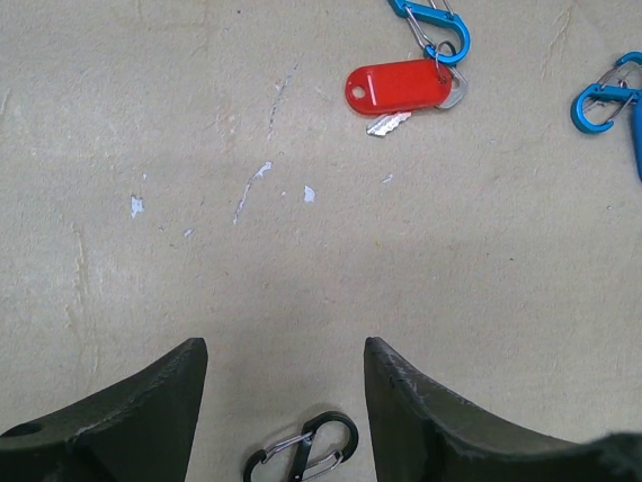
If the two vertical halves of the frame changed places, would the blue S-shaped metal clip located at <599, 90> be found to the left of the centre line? Yes.
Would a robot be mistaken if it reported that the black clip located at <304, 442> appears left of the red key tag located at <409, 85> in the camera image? No.
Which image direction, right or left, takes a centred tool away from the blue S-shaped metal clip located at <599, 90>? Left.
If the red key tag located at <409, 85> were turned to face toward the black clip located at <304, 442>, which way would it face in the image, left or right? Left.
